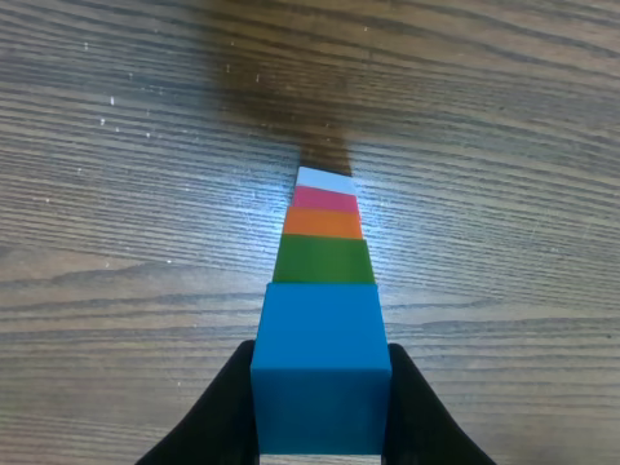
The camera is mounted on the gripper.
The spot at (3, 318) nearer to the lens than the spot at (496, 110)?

No

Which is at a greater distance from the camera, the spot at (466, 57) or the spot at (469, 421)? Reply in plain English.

The spot at (469, 421) sits farther back.

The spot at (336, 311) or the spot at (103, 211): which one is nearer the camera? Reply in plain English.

Looks like the spot at (336, 311).

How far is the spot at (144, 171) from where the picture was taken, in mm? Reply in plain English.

It's roughly 201 mm from the lens.

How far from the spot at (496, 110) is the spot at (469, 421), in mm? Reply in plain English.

That's roughly 190 mm.

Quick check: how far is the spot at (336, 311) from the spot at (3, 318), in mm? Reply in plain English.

Best guess: 230 mm.

